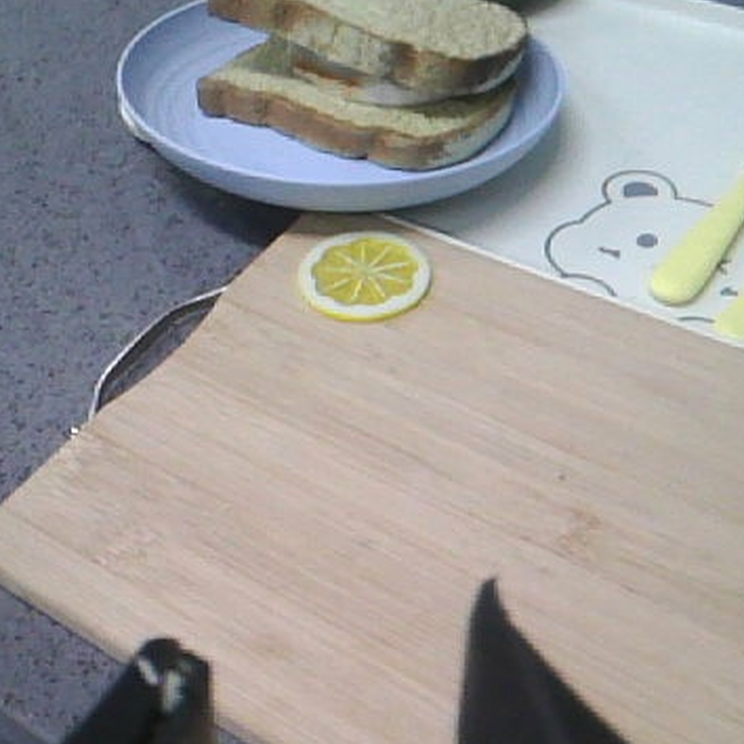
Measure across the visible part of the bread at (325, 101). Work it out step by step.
Physical size ≈ 15.2 cm
Edges: (203, 79), (497, 132)
Size in pixels = √((497 − 203)² + (132 − 79)²) = 299 px
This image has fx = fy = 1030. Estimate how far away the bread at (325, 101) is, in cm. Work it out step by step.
Distance = focal length × physical size ÷ size in pixels = 1030 × 15.2 ÷ 299 = 52.4 cm
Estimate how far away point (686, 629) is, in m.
0.340
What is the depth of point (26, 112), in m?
0.589
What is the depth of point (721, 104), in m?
0.556
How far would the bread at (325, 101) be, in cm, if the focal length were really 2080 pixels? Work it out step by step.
Distance = focal length × physical size ÷ size in pixels = 2080 × 15.2 ÷ 299 = 105.7 cm
